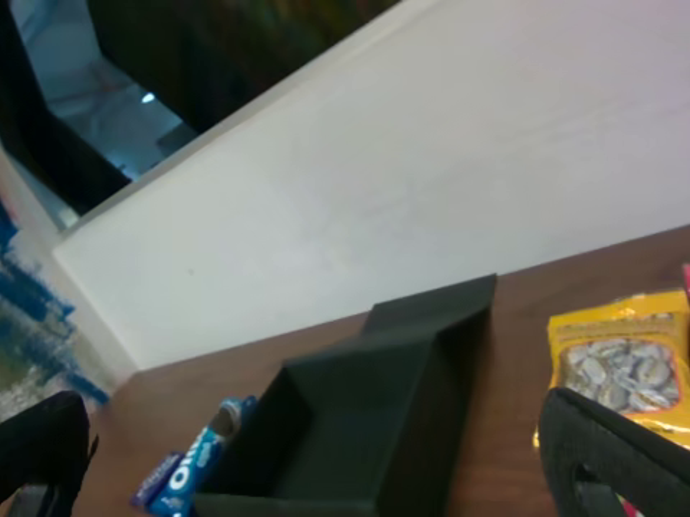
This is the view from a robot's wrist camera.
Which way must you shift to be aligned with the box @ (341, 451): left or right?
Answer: right
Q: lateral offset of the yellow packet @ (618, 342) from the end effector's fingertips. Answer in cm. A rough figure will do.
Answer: right by 25 centimetres
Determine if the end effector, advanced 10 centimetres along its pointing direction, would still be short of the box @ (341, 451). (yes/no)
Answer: yes
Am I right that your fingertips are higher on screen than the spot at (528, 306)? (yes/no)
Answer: no
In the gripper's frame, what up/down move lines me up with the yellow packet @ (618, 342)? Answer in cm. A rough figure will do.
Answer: down by 15 centimetres
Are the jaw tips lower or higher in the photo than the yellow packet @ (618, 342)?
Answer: lower
